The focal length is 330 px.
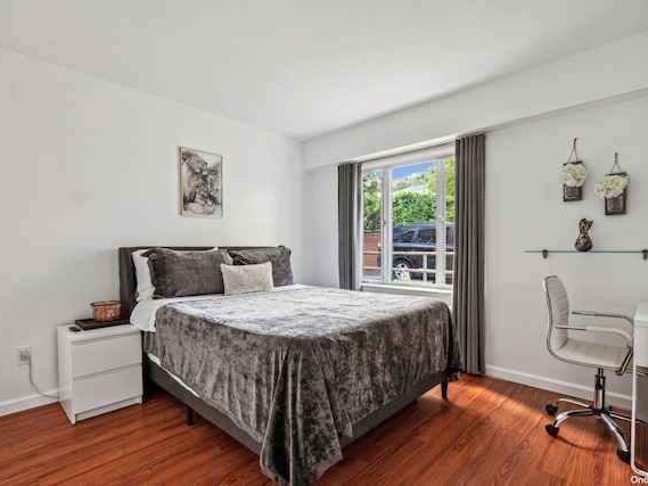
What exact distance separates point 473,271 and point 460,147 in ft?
4.04

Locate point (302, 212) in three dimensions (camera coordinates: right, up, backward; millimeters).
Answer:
(-308, 443, -4734)

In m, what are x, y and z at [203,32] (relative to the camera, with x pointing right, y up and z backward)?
(-0.83, 1.44, -2.26)

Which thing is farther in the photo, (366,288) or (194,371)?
(366,288)

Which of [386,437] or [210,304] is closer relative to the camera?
[386,437]

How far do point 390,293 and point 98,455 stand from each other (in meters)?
2.99

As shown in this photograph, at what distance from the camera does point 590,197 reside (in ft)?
8.41

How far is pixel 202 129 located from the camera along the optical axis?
141 inches

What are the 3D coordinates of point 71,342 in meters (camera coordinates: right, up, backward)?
(-1.74, -0.68, -2.30)

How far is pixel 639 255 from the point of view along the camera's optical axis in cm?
237

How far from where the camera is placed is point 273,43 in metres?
2.39

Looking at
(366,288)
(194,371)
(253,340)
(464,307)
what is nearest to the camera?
(253,340)

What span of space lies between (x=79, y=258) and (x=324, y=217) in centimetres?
282

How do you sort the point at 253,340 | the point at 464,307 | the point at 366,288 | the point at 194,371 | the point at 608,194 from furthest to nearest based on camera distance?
the point at 366,288 > the point at 464,307 > the point at 608,194 > the point at 194,371 > the point at 253,340

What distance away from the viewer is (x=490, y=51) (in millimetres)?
2435

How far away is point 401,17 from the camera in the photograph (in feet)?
6.86

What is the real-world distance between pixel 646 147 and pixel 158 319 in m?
3.78

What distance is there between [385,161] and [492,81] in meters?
1.43

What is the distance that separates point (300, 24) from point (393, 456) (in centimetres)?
277

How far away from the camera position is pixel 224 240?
379 centimetres

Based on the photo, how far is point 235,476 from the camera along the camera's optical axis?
68.8 inches

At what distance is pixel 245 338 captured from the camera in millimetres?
1693
